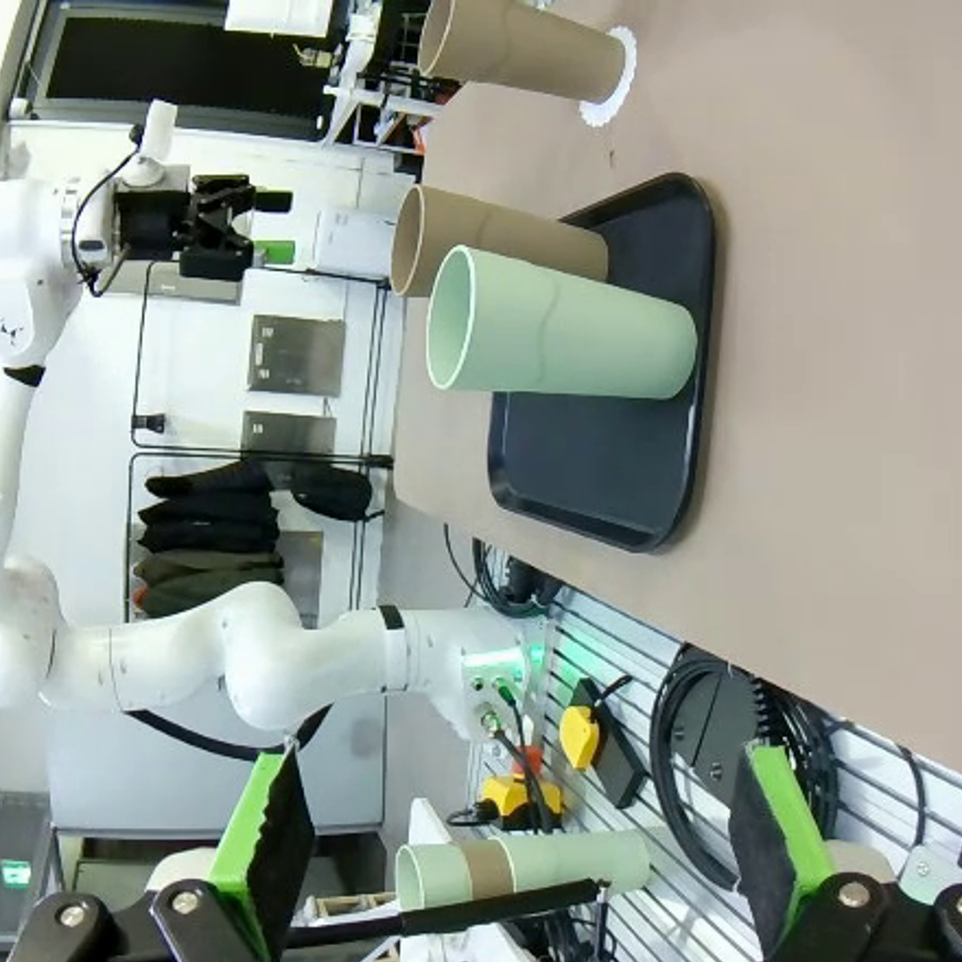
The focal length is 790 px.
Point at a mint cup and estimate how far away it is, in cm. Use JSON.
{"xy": [512, 326], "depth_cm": 43.3}
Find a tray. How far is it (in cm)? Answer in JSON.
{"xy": [600, 468], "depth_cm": 61.0}
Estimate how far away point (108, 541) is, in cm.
398.7
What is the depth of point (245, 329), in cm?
410.0
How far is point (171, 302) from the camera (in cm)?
392.8
